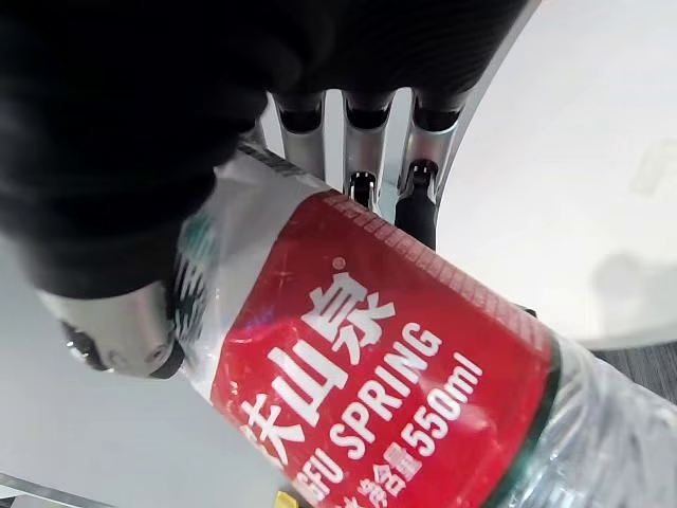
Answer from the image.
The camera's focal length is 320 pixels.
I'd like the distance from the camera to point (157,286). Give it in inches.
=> 2.8 in.
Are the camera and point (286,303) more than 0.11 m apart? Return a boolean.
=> False
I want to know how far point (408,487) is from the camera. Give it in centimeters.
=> 6.4 cm.
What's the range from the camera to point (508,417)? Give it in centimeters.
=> 6.3 cm.
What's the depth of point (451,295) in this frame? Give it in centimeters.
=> 7.1 cm.
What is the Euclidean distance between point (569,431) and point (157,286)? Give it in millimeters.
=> 90 mm.
